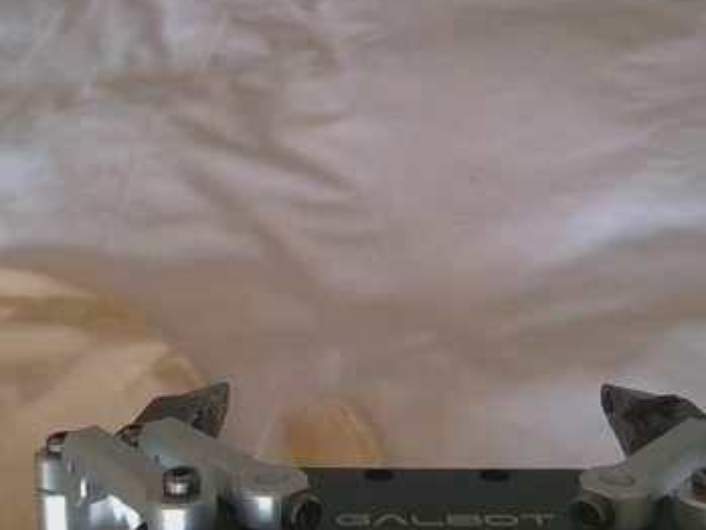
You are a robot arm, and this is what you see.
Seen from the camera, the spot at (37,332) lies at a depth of 0.415 meters.
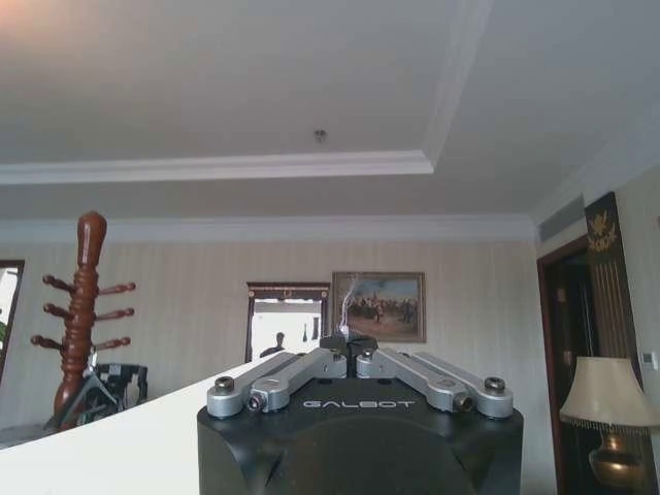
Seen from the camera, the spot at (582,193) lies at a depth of 2.676 meters.
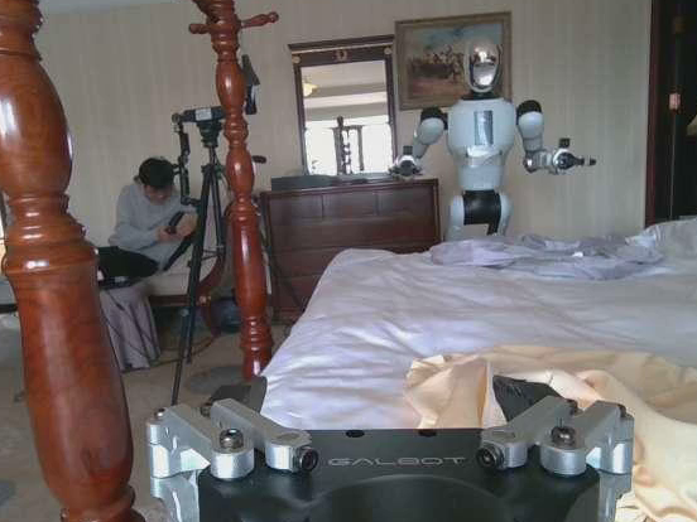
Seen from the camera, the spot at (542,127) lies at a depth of 2.114 meters.
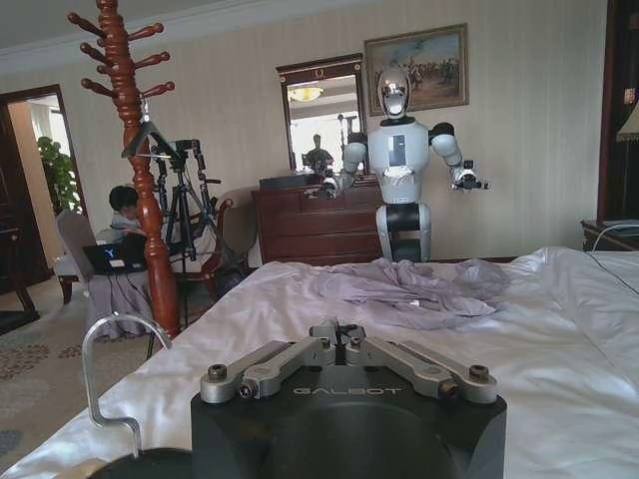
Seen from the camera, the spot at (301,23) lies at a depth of 3.316 meters.
